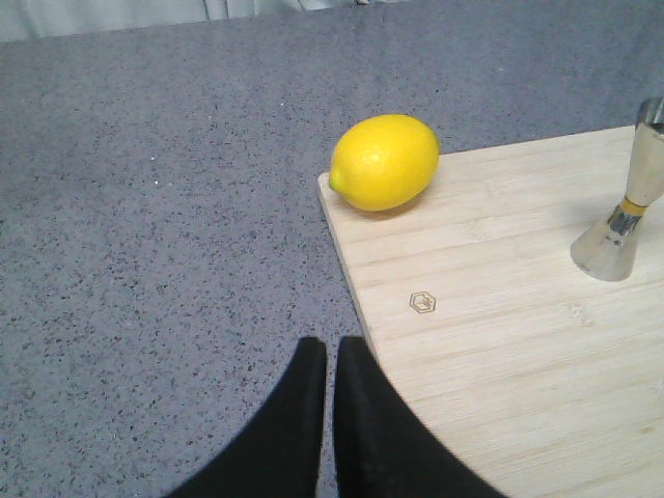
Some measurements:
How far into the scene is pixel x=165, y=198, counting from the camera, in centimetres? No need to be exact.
42 centimetres
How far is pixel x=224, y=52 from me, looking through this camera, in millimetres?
584 millimetres
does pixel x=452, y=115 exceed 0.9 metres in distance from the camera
no
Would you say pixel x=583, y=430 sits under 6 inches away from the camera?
no
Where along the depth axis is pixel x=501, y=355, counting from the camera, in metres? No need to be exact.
0.31 metres
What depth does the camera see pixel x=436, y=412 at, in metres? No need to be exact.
0.28 metres
